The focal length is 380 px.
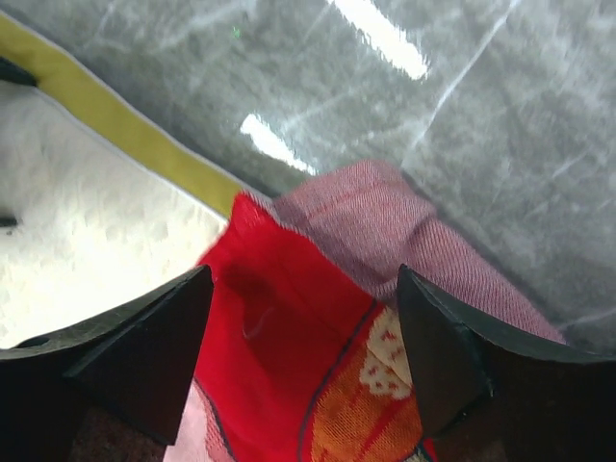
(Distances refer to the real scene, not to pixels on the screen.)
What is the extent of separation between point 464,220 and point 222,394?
0.143m

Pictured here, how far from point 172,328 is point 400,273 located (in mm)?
79

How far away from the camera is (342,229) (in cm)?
14.9

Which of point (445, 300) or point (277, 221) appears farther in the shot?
point (277, 221)

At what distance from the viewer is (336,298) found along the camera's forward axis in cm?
14.3

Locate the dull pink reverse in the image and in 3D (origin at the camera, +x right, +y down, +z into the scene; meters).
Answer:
(385, 217), at (0.027, -0.005, 0.149)

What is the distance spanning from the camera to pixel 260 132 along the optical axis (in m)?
0.219

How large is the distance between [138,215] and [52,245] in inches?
2.45

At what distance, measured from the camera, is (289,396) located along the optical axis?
152mm

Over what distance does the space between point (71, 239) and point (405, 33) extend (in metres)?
0.197

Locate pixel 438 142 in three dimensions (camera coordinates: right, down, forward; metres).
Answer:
(0.061, -0.043, 0.189)

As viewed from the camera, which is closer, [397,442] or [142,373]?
[142,373]

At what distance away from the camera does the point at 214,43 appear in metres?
0.212

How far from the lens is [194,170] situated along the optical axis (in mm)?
183

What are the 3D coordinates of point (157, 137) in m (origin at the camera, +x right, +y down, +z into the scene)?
(-0.082, -0.048, 0.196)

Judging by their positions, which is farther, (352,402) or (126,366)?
(352,402)

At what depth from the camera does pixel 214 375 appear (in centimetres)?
16.3

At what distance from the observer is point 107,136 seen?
18.9cm
